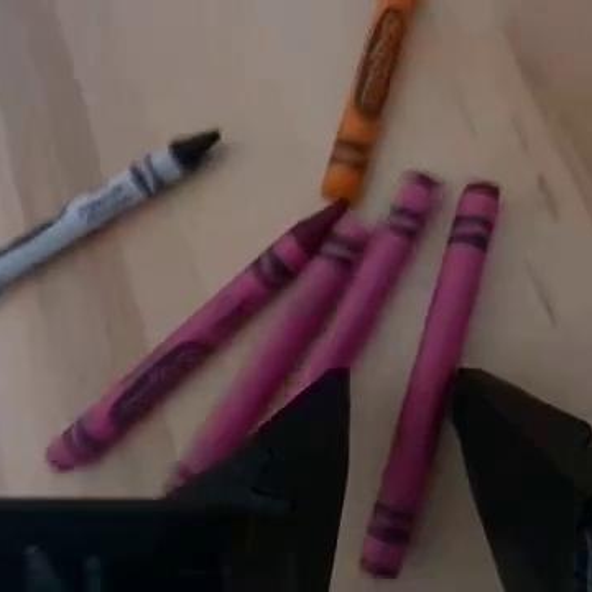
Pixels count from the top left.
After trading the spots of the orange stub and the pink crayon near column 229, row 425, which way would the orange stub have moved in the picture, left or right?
Left.

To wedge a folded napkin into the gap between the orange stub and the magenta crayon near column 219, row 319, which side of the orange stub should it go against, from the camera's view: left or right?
Left.

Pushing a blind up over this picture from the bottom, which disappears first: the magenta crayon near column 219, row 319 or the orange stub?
The magenta crayon.

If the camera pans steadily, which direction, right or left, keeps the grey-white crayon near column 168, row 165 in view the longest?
Left.

